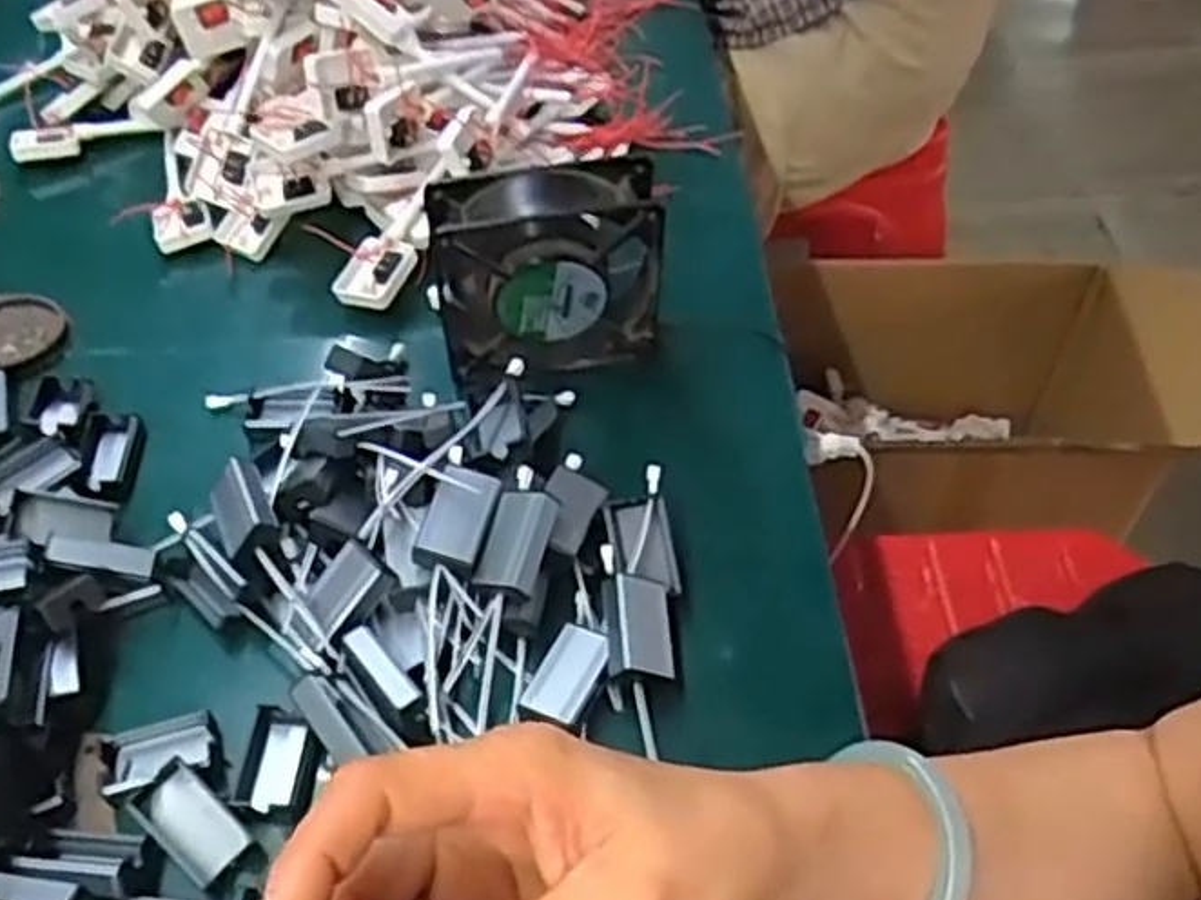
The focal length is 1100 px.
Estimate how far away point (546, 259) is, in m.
0.58
